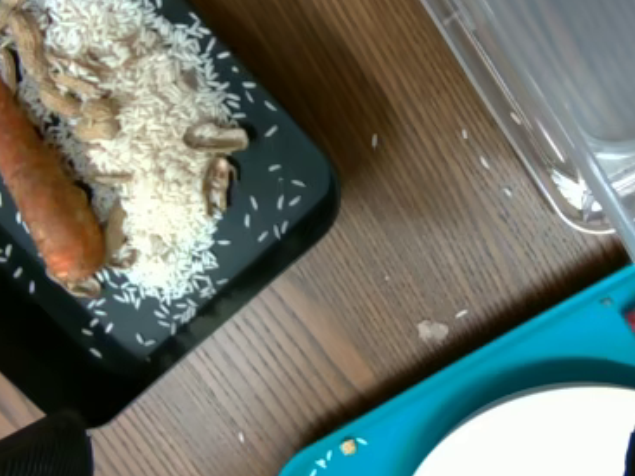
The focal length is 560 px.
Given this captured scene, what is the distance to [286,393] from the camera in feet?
0.988

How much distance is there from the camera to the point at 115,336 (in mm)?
305

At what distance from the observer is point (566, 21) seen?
0.228 metres

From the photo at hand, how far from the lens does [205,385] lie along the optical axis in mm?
307

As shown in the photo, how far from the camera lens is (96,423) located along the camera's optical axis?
276 mm

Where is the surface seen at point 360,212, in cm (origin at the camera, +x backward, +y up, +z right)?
(-26.7, 1.2, 2.1)

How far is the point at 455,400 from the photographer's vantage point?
0.918 feet

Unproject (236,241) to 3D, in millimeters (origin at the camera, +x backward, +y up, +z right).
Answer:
(-278, -2, -39)

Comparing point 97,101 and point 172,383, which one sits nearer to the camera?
point 97,101

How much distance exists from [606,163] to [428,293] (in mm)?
100

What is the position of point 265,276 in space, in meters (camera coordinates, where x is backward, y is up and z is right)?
(-0.261, -0.018, -0.023)

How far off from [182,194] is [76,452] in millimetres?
184

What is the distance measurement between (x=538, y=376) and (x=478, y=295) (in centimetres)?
5.1

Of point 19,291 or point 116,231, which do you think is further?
point 19,291

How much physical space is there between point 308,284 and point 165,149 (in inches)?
3.66

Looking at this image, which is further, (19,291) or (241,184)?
(19,291)

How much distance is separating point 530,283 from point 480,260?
27mm

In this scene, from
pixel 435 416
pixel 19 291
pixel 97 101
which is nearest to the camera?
pixel 97 101

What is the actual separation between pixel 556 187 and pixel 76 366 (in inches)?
10.12

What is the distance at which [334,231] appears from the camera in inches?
10.72

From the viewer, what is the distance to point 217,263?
0.931ft

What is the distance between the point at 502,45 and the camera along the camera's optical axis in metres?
0.235

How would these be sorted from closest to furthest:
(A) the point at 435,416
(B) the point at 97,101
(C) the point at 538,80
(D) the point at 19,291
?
(C) the point at 538,80 → (B) the point at 97,101 → (A) the point at 435,416 → (D) the point at 19,291
